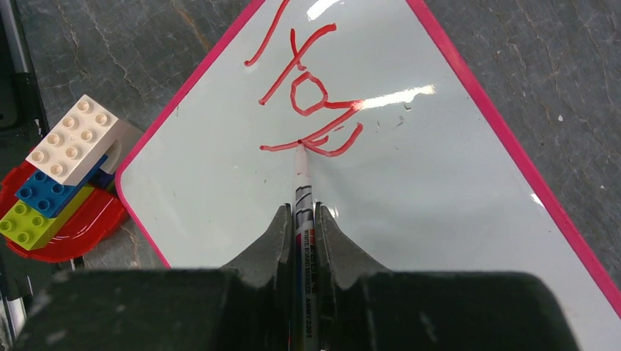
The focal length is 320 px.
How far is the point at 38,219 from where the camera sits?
252mm

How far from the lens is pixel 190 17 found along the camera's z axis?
33.2cm

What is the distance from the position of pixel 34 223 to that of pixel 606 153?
0.606 m

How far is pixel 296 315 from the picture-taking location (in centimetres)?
10.4

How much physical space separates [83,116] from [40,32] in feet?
0.495

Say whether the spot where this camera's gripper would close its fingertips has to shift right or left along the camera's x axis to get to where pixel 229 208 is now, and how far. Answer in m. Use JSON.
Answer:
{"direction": "left", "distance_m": 0.056}

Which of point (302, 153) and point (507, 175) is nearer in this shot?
point (507, 175)

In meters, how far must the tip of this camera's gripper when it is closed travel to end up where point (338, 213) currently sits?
0.047

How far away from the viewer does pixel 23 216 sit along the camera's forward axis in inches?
9.85

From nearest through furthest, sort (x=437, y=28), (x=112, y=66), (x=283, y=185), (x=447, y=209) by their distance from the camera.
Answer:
(x=437, y=28), (x=447, y=209), (x=283, y=185), (x=112, y=66)

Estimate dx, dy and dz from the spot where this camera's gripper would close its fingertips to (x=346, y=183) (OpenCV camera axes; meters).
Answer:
(0.024, -0.013, 0.034)

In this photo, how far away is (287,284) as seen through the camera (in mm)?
100

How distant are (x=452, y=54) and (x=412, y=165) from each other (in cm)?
5.6

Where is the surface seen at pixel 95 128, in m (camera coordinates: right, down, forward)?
(-0.164, -0.037, 0.242)

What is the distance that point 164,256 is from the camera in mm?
281

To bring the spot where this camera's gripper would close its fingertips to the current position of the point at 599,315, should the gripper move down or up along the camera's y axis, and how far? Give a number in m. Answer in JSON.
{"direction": "down", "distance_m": 0.049}

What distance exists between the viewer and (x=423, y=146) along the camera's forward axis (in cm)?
16.0

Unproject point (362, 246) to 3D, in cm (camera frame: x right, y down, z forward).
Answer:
(3.2, 4.2, 19.2)

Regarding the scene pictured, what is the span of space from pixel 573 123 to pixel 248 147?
40.9 cm

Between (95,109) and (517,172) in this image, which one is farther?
(95,109)

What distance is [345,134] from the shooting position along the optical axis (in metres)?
0.175

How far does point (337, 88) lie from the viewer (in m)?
0.170

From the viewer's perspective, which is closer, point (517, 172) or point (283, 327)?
point (283, 327)

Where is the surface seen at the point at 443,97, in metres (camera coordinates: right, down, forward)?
(0.064, -0.037, 0.149)

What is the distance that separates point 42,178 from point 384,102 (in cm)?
26.4

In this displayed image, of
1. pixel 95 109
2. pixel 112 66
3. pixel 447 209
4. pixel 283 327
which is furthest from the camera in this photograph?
pixel 112 66

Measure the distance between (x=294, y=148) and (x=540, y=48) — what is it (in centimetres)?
38.2
